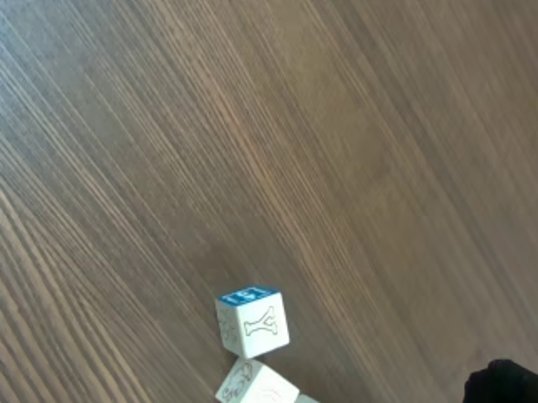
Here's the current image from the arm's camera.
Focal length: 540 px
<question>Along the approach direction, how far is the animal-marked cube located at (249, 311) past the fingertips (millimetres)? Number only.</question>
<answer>168</answer>
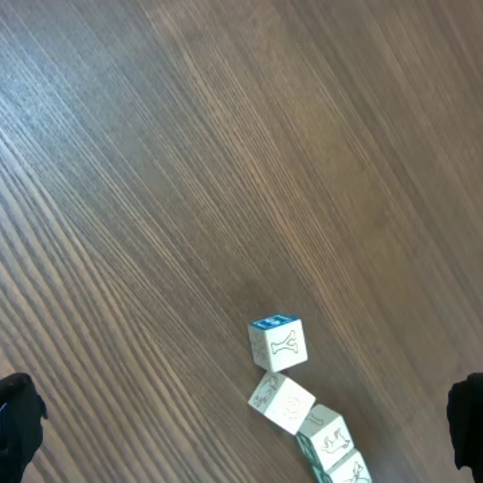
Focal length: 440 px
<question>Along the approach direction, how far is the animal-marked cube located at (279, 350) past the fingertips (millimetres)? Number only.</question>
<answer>164</answer>
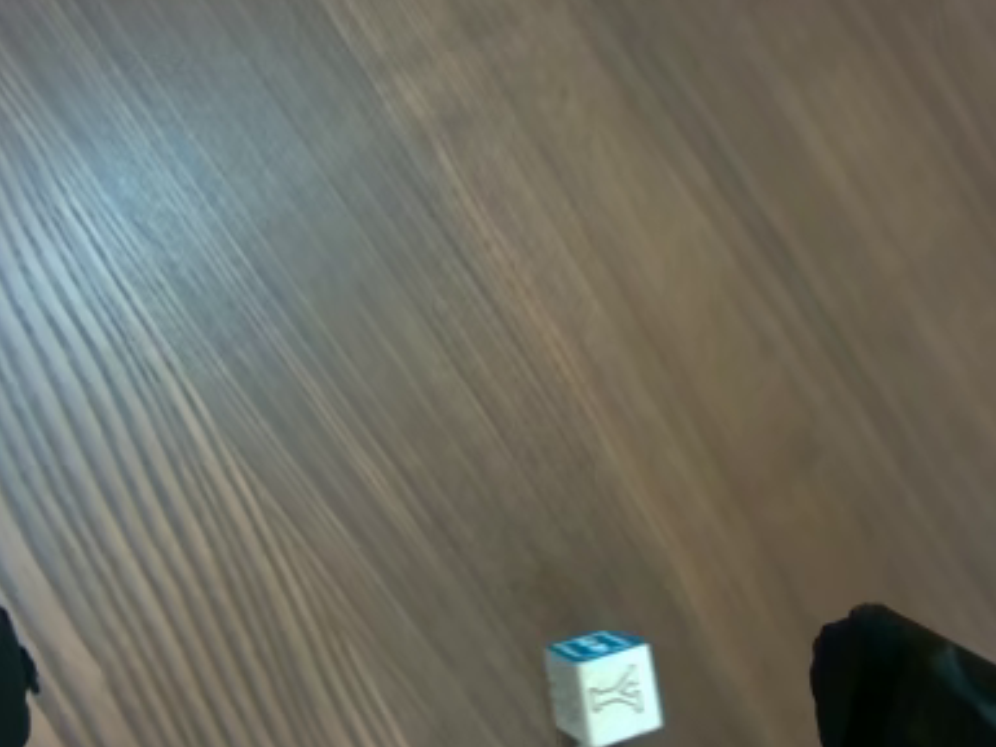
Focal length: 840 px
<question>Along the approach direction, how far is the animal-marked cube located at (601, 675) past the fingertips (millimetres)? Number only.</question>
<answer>145</answer>
